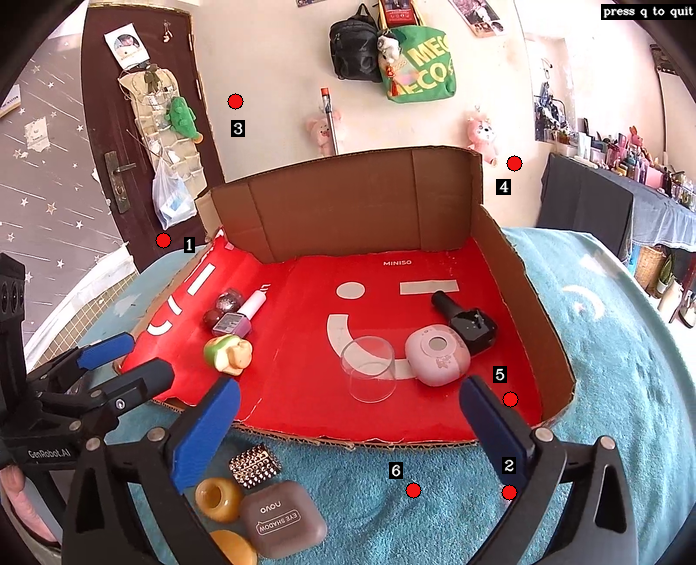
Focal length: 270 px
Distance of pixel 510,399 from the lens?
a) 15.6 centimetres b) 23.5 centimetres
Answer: a
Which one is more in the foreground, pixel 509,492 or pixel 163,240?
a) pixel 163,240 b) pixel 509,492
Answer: b
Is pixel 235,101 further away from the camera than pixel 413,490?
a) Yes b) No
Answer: a
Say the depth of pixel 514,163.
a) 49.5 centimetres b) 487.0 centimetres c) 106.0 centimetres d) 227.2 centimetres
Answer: c
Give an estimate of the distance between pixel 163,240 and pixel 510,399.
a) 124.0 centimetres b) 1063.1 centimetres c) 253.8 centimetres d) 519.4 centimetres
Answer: a
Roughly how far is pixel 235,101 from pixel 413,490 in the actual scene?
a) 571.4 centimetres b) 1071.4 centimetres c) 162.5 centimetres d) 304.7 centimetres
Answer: c
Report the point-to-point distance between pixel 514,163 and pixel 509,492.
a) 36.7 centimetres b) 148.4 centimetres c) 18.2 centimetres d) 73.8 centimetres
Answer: b
